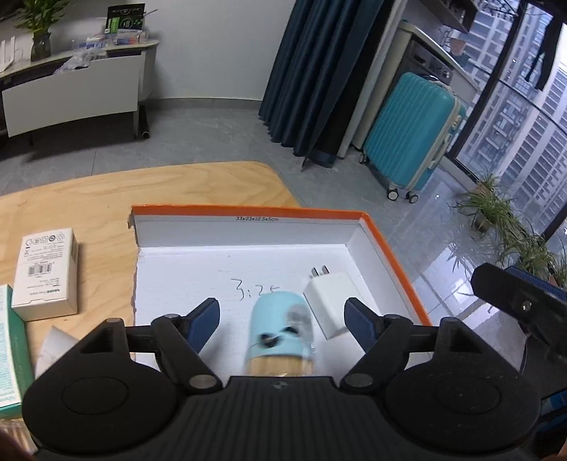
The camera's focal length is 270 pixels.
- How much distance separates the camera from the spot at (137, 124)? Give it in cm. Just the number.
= 97.8
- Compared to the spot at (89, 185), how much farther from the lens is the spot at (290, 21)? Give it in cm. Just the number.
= 78.6
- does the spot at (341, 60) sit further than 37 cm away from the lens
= yes
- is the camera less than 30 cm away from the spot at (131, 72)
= no
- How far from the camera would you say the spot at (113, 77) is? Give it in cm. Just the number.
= 67.8
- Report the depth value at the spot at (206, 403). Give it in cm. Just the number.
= 5.1
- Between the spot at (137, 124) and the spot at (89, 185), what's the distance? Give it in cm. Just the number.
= 95.5
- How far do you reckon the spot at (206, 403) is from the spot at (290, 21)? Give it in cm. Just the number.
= 157.3
